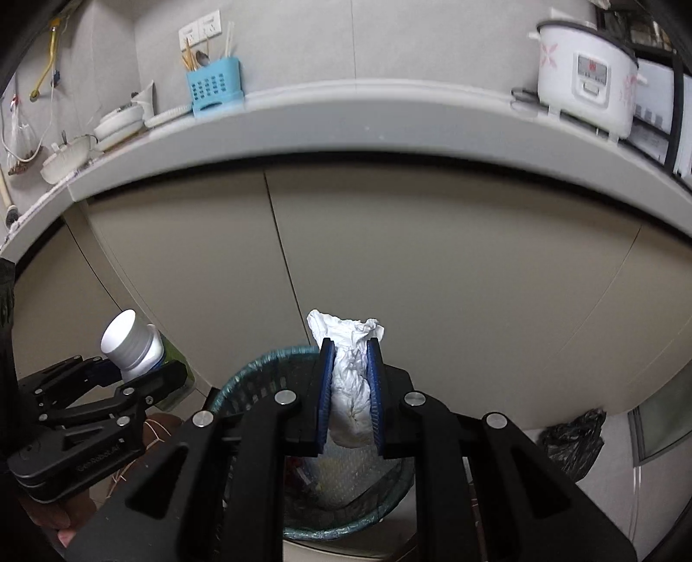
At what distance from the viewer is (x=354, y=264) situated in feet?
0.865

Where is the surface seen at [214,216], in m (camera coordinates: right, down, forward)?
(-0.148, -0.070, 0.253)

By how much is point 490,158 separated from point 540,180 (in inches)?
2.09

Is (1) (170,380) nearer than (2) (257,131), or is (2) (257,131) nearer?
(1) (170,380)

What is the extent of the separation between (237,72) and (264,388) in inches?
30.64

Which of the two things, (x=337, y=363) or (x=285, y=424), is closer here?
(x=285, y=424)

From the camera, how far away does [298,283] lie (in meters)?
0.301

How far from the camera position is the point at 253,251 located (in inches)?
11.05

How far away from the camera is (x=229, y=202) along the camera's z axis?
238mm

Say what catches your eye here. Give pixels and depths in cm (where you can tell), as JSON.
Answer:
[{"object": "bottle", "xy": [129, 346], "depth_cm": 11.1}, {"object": "blue utensil holder", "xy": [214, 91], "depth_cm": 51.5}, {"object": "black bag", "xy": [570, 441]}, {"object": "rice cooker", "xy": [583, 69]}, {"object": "crumpled white tissue", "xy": [349, 389], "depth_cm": 10.7}]

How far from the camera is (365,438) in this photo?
103 millimetres

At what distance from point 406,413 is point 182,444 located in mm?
66

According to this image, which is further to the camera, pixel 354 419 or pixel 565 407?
pixel 565 407

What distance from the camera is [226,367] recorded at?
1.839 feet

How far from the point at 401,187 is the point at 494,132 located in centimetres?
8.5

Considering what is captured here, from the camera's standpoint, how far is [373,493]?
27.2cm

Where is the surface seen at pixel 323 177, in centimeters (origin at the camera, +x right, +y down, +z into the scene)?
(-2.4, -8.5, 20.4)

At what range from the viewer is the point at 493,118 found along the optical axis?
130 mm
